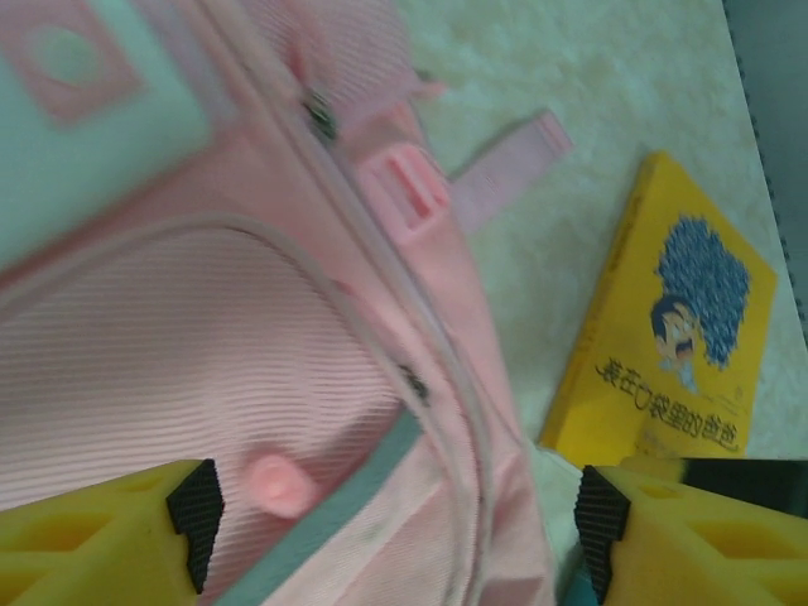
Going to the yellow book at pixel (682,328) after the pink backpack strap at pixel (511,166), would the gripper head left or right?
Answer:
Right
If the camera photo were rotated 180 degrees, which side of the yellow book at pixel (682,328) would the pink backpack strap at pixel (511,166) appear on: left or right?
Answer:
Right
Compared with the yellow book at pixel (682,328), does the pink backpack strap at pixel (511,166) have more room between it and the photo's top edge?
Answer:
No
Treating the picture as a map oriented with south at the top, which is further south: the yellow book at pixel (682,328) or the pink backpack strap at pixel (511,166)?
Answer:
The pink backpack strap
